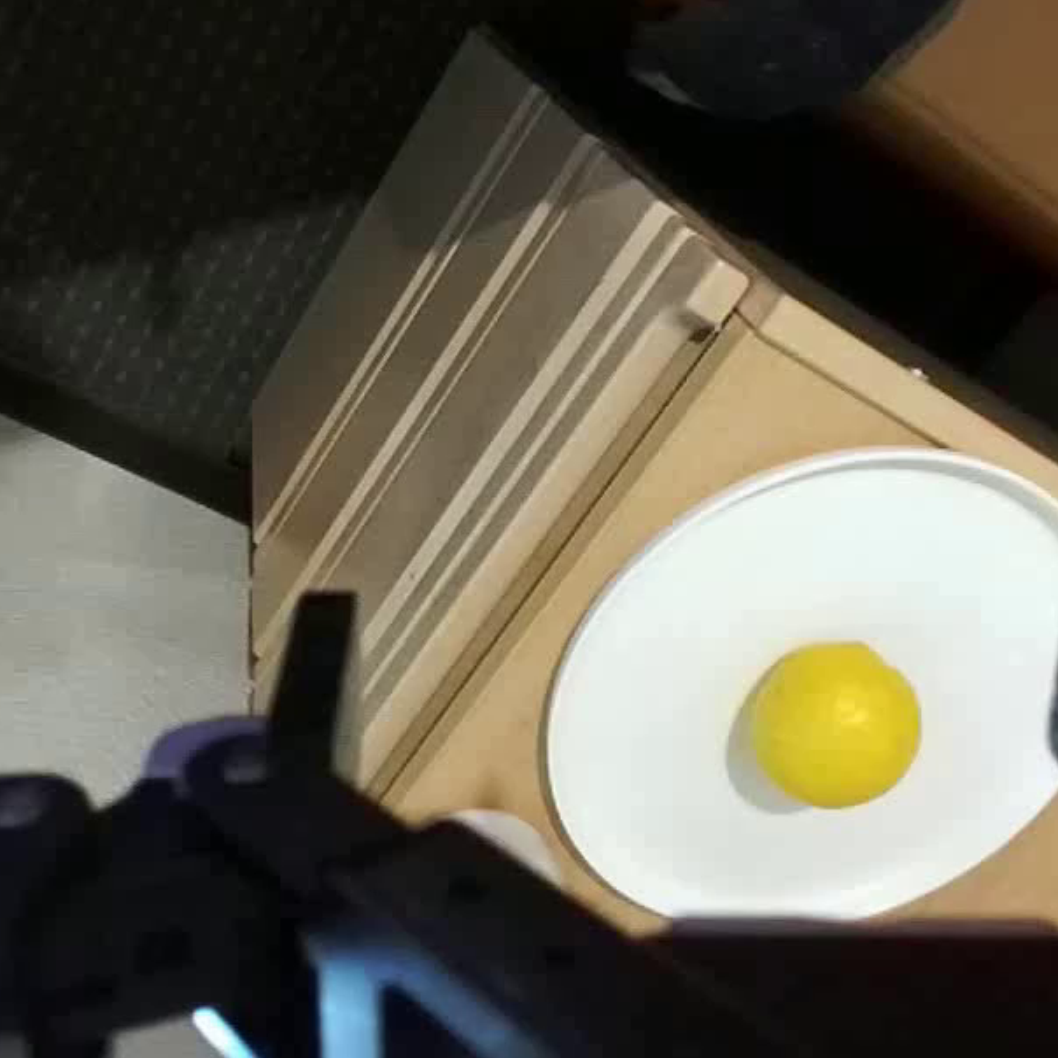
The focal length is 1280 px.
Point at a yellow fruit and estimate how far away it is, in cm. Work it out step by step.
Position in the image: (834, 724)
Opposite edges: (769, 667), (896, 783)
Apparent size = sqrt((896 - 769)**2 + (783 - 667)**2) = 172 px
True size ~ 7.6 cm
Distance = focal length * true size / apparent size = 1280 * 7.6 / 172 = 56.6 cm
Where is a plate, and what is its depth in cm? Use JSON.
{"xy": [843, 554], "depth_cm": 55.3}
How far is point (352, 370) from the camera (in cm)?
95.8
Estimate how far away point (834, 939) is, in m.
0.095
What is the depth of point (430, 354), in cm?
80.5
